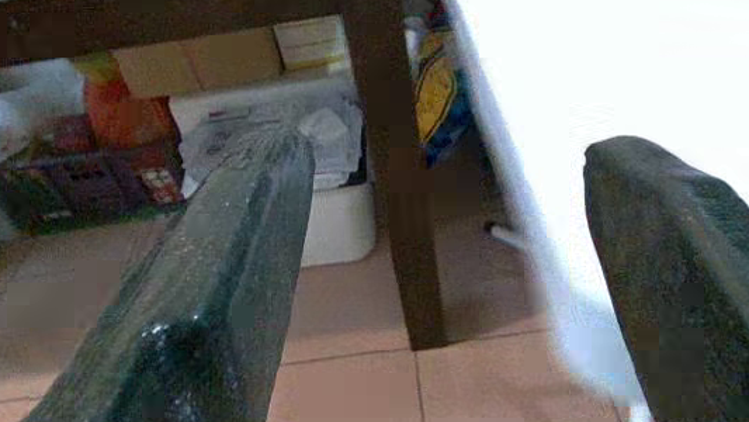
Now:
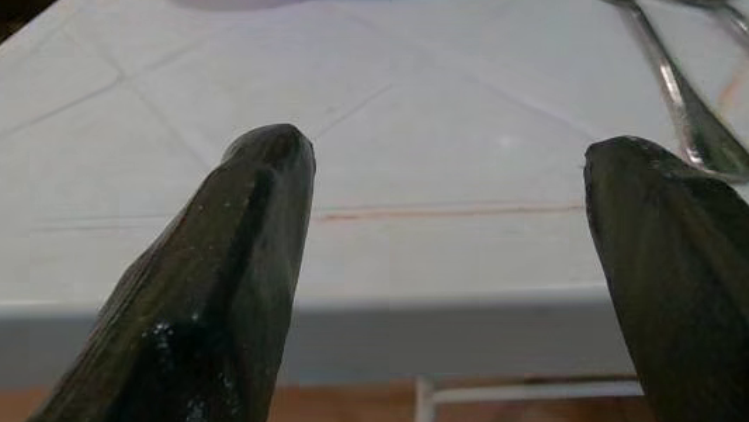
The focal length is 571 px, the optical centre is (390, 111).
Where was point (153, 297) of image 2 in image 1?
on the gripper
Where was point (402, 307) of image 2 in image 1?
out of view
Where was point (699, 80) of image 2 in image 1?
out of view
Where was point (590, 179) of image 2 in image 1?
on the gripper
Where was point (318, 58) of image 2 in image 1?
out of view
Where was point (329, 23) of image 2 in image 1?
out of view
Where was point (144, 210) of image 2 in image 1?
out of view
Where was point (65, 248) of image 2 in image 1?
out of view
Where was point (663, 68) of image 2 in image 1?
out of view
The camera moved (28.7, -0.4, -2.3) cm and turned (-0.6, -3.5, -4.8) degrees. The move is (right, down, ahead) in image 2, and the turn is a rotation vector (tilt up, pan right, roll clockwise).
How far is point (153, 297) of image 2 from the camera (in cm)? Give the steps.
Match in image 1: it moves with the camera, so can't triangulate
Depth ≈ 6.0 cm
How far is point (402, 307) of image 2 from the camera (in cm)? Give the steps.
Match in image 1: out of view, so can't triangulate
Depth ≈ 15.3 cm
